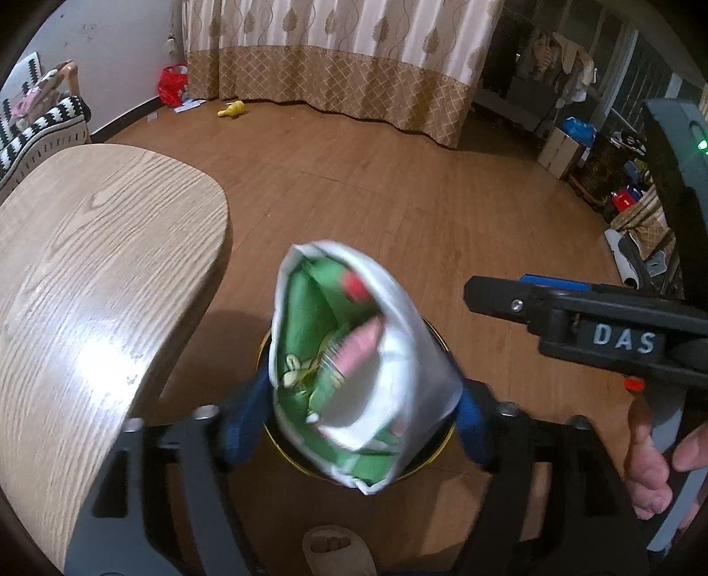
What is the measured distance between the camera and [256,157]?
975mm

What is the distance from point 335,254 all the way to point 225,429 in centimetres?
6.4

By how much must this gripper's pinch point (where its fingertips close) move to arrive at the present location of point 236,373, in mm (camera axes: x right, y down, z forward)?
(-244, 142, 372)

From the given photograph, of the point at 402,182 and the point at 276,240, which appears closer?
the point at 276,240

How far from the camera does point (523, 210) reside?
3.650 ft

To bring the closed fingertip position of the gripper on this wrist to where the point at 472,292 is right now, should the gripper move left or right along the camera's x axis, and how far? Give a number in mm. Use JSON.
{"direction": "right", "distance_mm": 60}

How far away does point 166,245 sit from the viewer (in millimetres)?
125

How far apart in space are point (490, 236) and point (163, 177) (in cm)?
100.5

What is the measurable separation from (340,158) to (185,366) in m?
0.950

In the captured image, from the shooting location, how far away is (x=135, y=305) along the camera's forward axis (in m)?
0.102

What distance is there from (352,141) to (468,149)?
2.525ft

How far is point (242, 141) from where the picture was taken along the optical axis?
1053 millimetres

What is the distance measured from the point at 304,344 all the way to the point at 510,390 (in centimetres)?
67.0

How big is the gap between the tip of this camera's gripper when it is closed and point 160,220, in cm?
14.4

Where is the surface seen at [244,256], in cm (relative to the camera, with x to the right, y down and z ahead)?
(-29.3, -8.2, 67.7)

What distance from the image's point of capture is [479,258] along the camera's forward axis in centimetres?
82.5

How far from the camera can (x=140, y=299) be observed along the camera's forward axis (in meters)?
0.104

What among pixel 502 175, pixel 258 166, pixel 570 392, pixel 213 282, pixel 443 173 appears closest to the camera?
pixel 213 282

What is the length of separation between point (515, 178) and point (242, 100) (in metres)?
1.844

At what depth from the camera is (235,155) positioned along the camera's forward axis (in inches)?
38.20

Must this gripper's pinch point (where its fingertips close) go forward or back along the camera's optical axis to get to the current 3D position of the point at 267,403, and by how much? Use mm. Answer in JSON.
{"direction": "back", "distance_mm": 43}

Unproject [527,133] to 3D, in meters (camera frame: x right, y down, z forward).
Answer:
(1.806, -1.611, 2.075)

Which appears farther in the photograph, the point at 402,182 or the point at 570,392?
the point at 402,182

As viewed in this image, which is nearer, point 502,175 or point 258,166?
point 258,166

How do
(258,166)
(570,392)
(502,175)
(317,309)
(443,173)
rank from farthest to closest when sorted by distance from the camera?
(502,175), (443,173), (258,166), (570,392), (317,309)

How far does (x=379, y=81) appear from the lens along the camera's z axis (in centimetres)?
117.2

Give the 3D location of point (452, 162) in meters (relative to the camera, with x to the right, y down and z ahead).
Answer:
(0.502, -0.643, 1.232)
